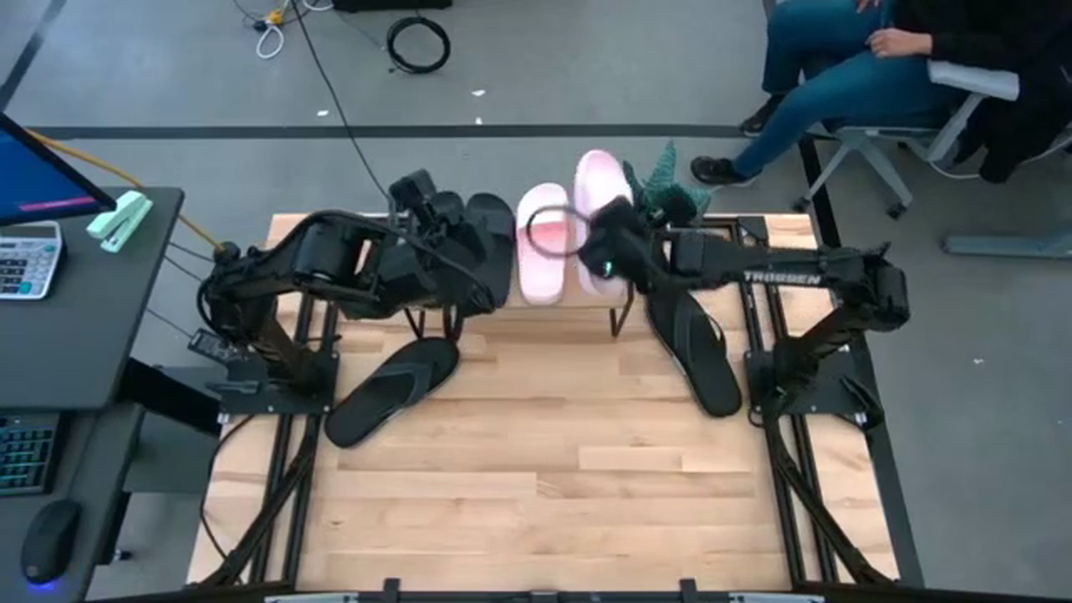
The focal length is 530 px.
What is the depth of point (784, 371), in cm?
89.7
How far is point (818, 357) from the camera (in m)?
0.854
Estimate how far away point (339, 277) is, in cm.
49.5
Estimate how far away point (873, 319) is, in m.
0.667
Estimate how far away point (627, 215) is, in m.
0.759
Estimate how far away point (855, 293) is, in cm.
65.4
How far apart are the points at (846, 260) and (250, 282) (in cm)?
67.9
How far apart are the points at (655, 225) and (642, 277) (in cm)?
12.2
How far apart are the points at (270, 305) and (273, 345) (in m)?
0.097
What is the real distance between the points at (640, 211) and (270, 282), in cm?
52.2
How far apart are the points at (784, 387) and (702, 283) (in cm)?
38.7
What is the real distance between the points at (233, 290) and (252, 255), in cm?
4.6
